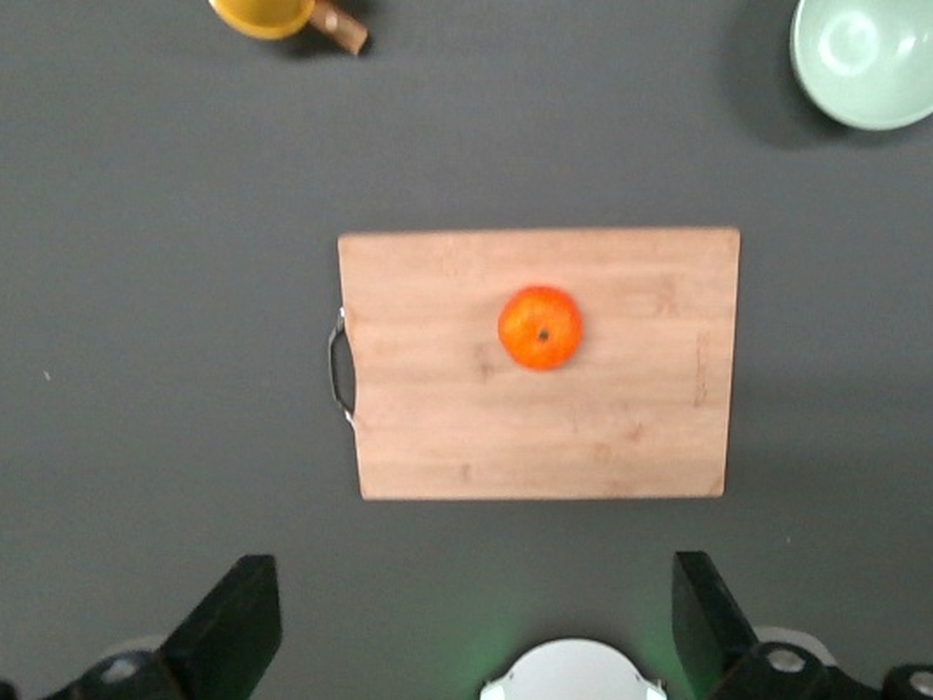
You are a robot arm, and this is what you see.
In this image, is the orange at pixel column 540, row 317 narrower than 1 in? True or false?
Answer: false
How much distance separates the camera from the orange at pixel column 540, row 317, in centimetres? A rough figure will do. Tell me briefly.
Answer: The orange at pixel column 540, row 317 lies at roughly 51 cm from the camera.
